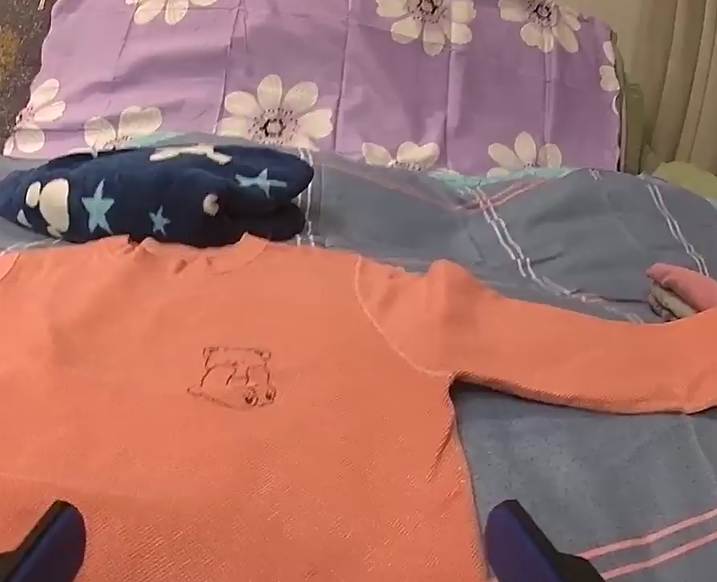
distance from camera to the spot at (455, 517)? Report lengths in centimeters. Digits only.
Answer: 20.8
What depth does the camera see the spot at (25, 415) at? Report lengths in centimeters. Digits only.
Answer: 21.7
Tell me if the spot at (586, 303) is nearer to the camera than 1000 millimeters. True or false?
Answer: True
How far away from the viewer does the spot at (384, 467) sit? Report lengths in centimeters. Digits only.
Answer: 23.0
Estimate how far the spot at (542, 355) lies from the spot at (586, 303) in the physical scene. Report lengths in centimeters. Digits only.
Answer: 15.6
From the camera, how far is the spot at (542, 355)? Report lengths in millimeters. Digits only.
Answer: 317
